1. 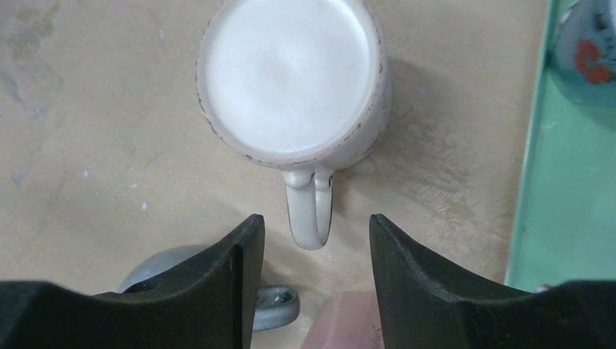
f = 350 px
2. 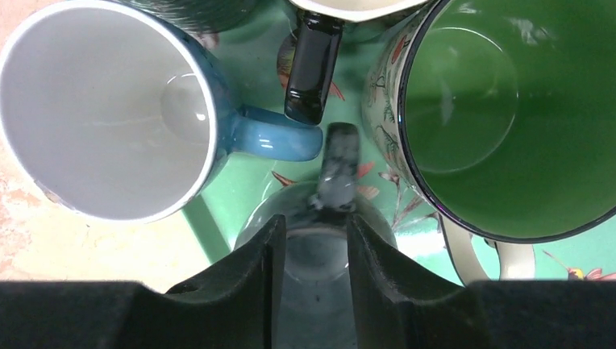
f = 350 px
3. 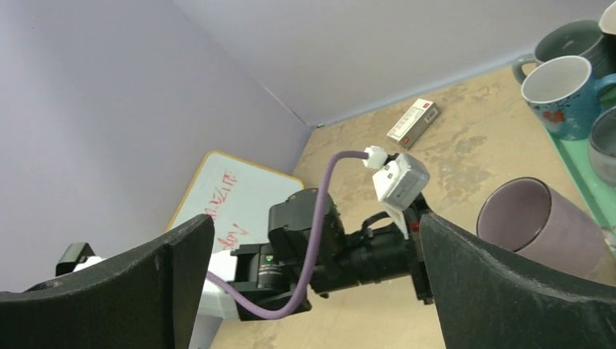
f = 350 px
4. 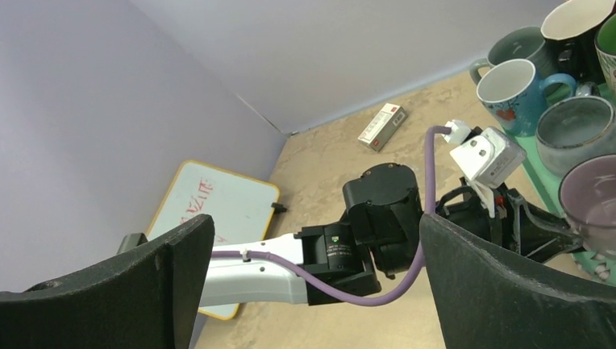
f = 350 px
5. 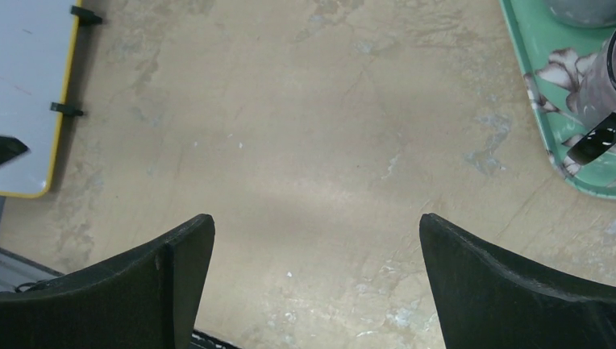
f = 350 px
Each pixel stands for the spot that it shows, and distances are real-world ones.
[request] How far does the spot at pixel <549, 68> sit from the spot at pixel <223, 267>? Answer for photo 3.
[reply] 0.503 m
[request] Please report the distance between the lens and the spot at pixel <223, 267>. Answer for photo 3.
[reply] 0.384 m
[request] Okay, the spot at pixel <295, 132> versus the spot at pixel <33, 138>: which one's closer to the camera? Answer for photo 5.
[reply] the spot at pixel <295, 132>
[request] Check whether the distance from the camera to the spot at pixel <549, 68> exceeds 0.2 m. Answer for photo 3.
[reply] yes
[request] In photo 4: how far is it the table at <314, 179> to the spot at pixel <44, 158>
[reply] 0.604 m
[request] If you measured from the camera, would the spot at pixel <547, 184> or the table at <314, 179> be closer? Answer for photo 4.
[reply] the spot at pixel <547, 184>
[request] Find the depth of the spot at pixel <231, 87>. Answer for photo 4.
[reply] 1.098 m
